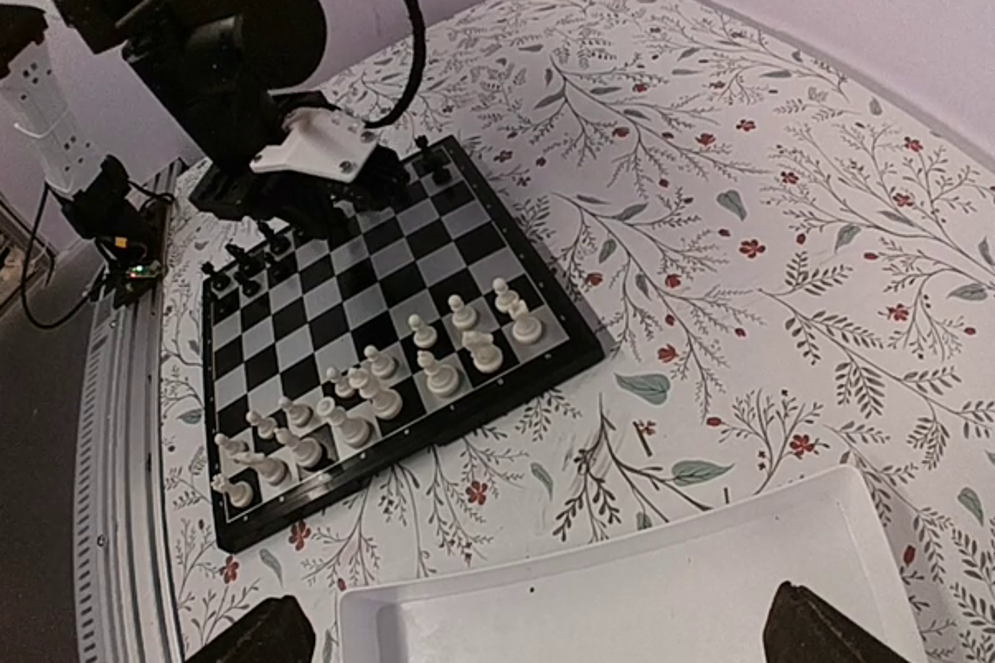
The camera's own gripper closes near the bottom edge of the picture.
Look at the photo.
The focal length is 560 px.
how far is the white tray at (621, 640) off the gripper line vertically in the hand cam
down by 5.8 inches
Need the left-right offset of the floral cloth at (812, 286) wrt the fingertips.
right by 7.1 inches
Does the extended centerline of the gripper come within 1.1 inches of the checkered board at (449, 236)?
nope
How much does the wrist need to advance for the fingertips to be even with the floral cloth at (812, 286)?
9.7 inches
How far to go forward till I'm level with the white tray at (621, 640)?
3.8 inches
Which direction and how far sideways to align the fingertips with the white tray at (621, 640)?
right by 1.8 inches
